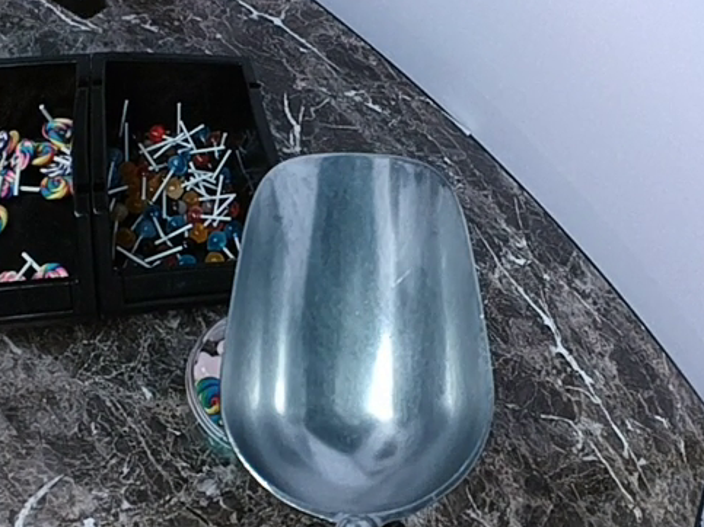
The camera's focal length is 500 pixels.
Prompt: Is the empty metal scoop located at (x=359, y=335) less than 5 cm out from the lens? Yes or no?
Response: No

Prompt: Estimate the distance from the camera to the cup located at (x=203, y=379).
Response: About 27 cm

Prompt: What's the distance between the empty metal scoop located at (x=359, y=335) and the cup located at (x=203, y=379)?
Response: About 18 cm

